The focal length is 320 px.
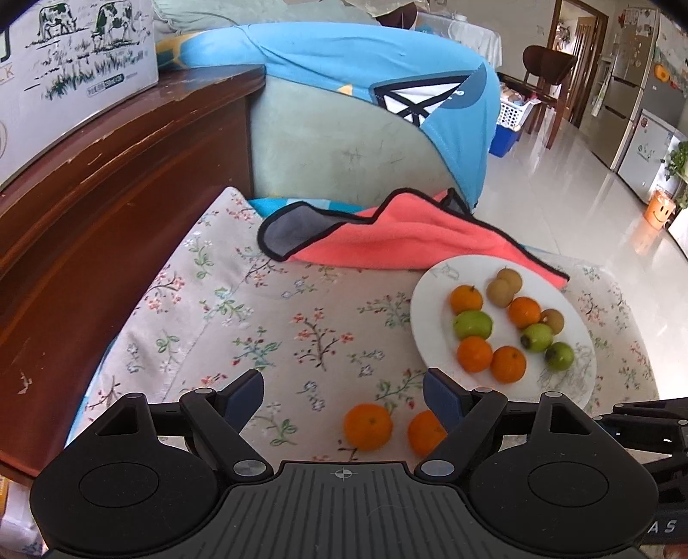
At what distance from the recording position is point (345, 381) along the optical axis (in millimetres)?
241

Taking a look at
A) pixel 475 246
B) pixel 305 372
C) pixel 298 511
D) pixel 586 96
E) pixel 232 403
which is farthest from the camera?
pixel 586 96

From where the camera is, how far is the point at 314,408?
0.224 metres

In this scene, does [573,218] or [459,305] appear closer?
[459,305]

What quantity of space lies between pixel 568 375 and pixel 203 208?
41.0 cm

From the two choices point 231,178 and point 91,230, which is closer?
point 91,230

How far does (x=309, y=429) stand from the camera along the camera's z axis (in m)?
0.213

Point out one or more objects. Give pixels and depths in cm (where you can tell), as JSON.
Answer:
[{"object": "white plate", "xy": [434, 297], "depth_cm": 29.5}, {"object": "milk carton box", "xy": [73, 69]}, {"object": "blue-covered sofa", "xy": [353, 142], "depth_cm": 36.9}, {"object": "dark wooden cabinet", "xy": [108, 207], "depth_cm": 18.0}]

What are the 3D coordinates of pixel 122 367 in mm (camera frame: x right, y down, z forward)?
(-167, 52, 195)

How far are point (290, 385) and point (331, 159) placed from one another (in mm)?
295

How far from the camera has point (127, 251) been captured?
21.5cm

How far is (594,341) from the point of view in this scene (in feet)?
0.944

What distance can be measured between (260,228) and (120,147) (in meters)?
0.192

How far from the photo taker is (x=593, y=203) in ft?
4.539

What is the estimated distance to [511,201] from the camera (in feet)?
3.872

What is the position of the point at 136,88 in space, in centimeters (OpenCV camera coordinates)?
(-20.4, -20.5, 21.4)

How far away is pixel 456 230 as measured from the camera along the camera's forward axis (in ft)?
1.134

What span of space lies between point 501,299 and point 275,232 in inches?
9.68
